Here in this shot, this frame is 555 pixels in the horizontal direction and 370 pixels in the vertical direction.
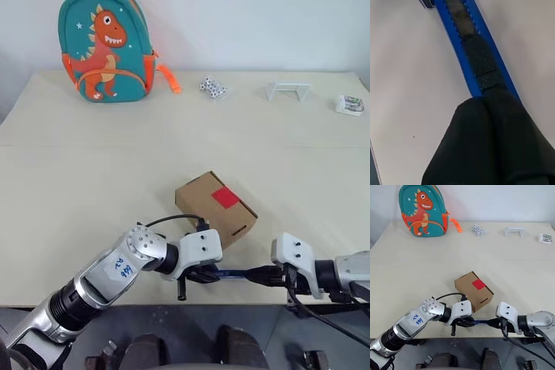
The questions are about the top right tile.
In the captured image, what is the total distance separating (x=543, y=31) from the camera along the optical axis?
4.99 inches

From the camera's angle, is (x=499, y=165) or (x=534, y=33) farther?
(x=534, y=33)

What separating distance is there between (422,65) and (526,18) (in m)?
0.050

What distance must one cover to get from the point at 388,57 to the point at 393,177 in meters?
0.052

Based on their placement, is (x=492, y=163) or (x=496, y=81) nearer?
(x=492, y=163)

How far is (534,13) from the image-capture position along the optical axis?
0.130 m

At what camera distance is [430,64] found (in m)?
0.131

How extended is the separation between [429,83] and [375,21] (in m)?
0.044

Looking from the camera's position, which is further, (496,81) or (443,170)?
(496,81)

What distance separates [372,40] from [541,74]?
7.8 centimetres

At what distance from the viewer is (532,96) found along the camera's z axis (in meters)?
0.118

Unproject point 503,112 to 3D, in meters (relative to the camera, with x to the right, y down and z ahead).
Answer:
(0.010, 0.005, 0.074)

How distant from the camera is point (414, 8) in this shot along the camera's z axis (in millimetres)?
140

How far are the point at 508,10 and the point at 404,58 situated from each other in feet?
0.166

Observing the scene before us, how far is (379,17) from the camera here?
0.472ft

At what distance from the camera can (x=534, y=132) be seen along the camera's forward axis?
0.226 ft

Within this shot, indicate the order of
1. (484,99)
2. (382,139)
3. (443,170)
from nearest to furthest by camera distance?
1. (443,170)
2. (484,99)
3. (382,139)

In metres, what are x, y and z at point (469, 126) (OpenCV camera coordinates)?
(0.002, 0.008, 0.071)

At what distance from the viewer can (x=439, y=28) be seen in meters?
0.135

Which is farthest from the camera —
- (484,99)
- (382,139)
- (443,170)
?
(382,139)

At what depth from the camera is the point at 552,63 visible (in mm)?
122

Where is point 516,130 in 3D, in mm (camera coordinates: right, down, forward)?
(12, 8, 68)
